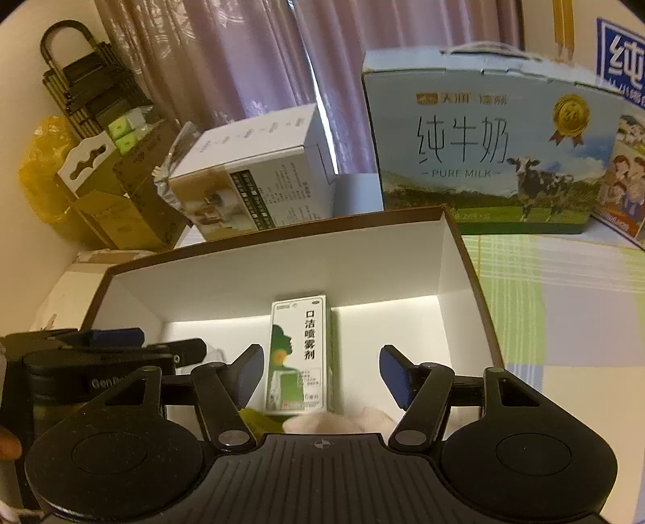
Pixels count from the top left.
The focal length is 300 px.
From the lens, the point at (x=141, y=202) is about eighty-seven centimetres away.
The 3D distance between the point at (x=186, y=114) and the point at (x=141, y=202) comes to seventy-six centimetres.
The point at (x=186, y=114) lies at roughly one hundred thirty-one centimetres from the camera.
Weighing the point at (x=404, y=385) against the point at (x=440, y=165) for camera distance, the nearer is the point at (x=404, y=385).
